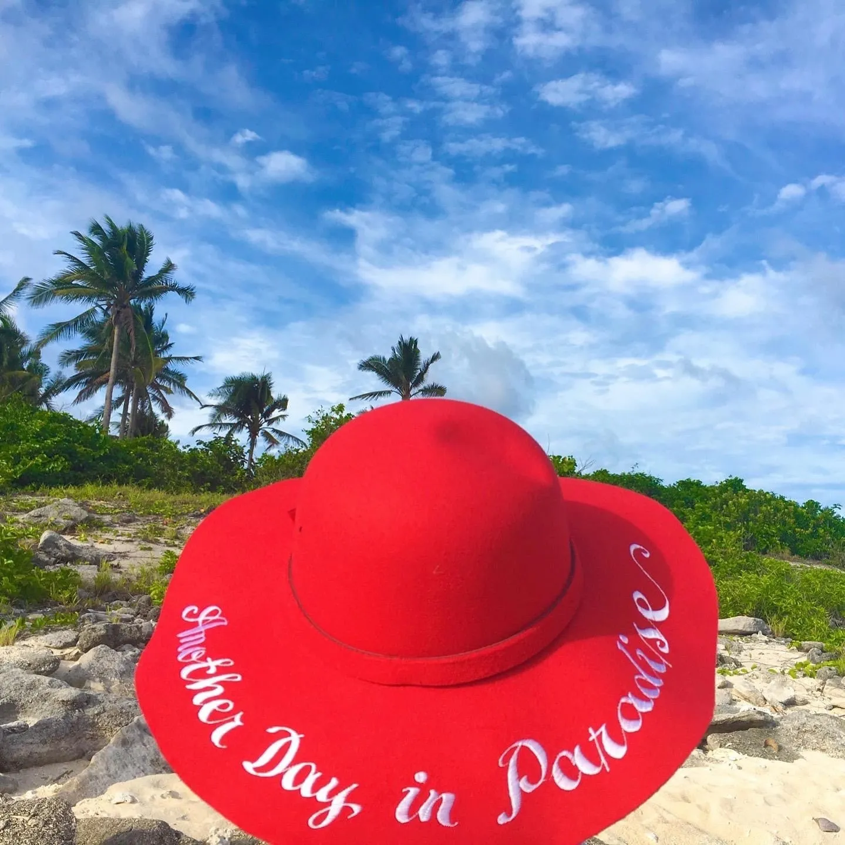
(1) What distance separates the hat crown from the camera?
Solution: Around 77.0 cm.
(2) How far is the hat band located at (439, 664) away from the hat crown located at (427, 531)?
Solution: Roughly 8.8 cm in a straight line.
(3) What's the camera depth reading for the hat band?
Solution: It's about 77.5 cm away.
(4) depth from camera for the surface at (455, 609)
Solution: Somewhere near 77.4 cm.
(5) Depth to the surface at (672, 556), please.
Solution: Approximately 83.1 cm.
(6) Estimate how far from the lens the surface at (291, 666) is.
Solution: 78.7 cm, roughly.
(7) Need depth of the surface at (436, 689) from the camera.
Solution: Depth: 77.8 cm.
